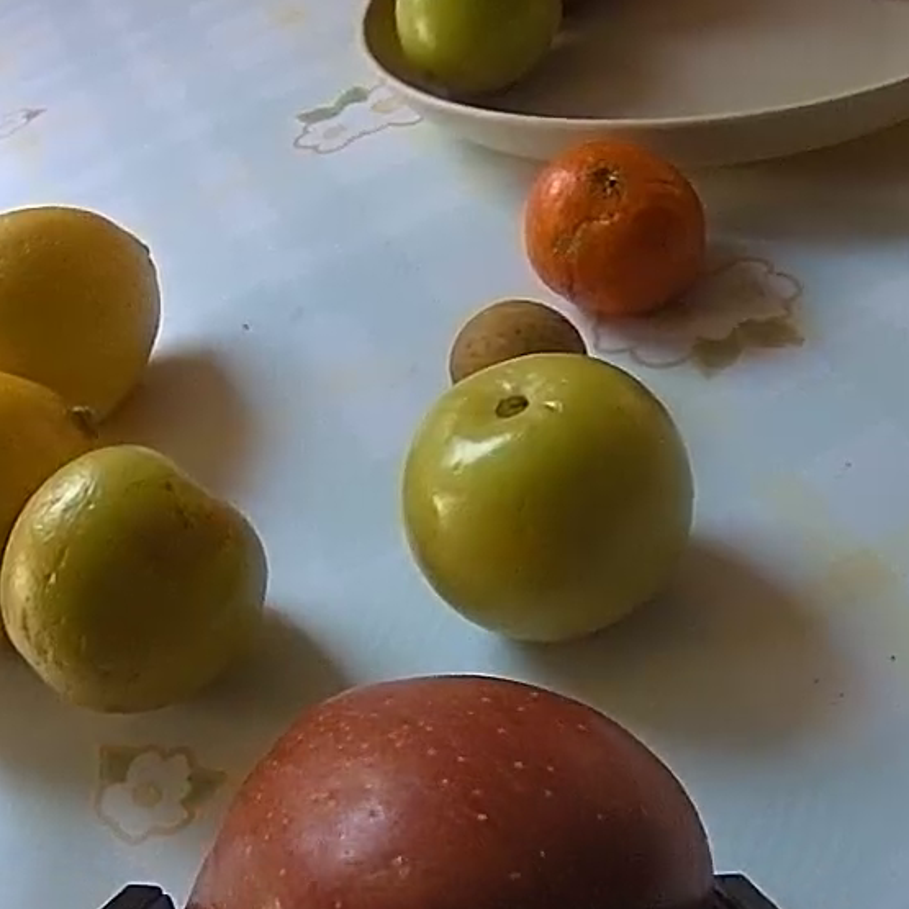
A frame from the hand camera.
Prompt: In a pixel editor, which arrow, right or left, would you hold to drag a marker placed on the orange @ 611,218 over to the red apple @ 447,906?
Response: Left

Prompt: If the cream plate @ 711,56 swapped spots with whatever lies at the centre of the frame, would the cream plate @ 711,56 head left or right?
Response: Left

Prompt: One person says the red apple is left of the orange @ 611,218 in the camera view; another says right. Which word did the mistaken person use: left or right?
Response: Right

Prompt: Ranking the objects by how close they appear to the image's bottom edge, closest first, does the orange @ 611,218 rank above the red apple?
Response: No

